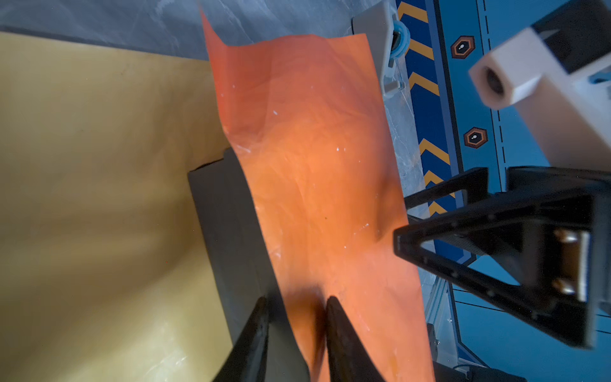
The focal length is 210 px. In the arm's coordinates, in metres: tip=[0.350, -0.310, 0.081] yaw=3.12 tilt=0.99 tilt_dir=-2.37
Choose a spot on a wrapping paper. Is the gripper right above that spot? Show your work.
Wrapping paper: pixel (300, 96)
Spot straight below the gripper: (299, 308)
Error right in the picture ≈ -0.012 m
Error up in the picture ≈ 0.086 m
Picture right, in the arm's axes = (cos(yaw), sin(yaw)) = (cos(3.12), sin(3.12)) = (-1.000, 0.022)
Picture up, in the arm's axes = (-sin(yaw), cos(yaw)) = (-0.022, -1.000)
Move = error right × picture right + error up × picture up = -0.012 × (-1.000, 0.022) + 0.086 × (-0.022, -1.000) = (0.010, -0.086) m
Target = tip + move = (0.350, -0.310) + (0.010, -0.086) = (0.360, -0.396) m
Length of the move = √(0.010² + (-0.086)²) = 0.087 m
Lined up (within 0.02 m)? 0.087 ≥ 0.02, so no
